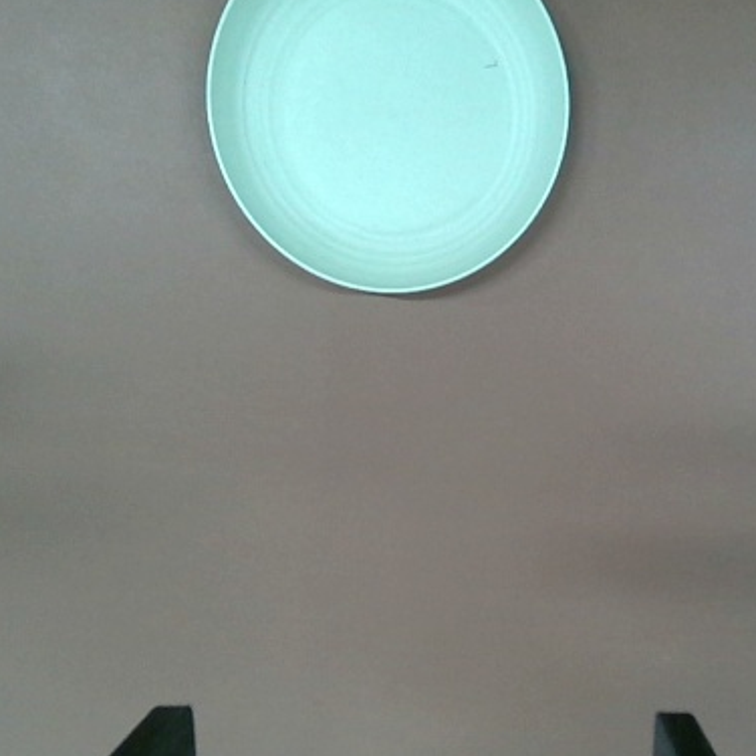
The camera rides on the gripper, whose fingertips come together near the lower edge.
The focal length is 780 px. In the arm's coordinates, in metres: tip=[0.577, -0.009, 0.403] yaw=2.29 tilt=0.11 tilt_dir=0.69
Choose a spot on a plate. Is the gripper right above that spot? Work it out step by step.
Plate: pixel (390, 103)
Going straight down, the gripper lands at: (463, 403)
Offset right in the image ≈ -0.044 m
Offset up in the image ≈ 0.198 m
Image right, in the arm's axes = (cos(yaw), sin(yaw)) = (cos(2.29), sin(2.29)) = (-0.659, 0.752)
Image up, in the arm's axes = (-sin(yaw), cos(yaw)) = (-0.752, -0.659)
Move = offset right × image right + offset up × image up = -0.044 × (-0.659, 0.752) + 0.198 × (-0.752, -0.659) = (-0.120, -0.164) m
Target = tip + move = (0.577, -0.009) + (-0.120, -0.164) = (0.457, -0.173) m
Length of the move = √((-0.120)² + (-0.164)²) = 0.203 m
Lined up (within 0.02 m)? 0.203 ≥ 0.02, so no
